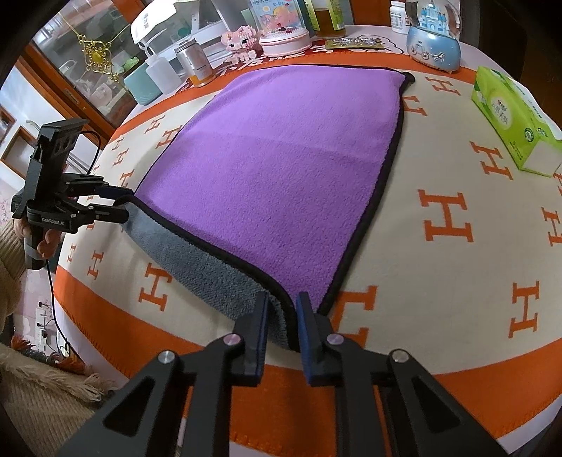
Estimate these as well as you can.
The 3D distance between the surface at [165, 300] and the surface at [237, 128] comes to 0.208 metres.
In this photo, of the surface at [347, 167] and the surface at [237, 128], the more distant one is the surface at [237, 128].
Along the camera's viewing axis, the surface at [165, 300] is 0.179 metres out.
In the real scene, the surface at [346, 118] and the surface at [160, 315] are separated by 0.269 metres, point to point.
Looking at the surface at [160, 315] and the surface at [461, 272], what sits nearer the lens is the surface at [461, 272].
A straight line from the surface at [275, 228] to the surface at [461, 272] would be 0.151 metres long.
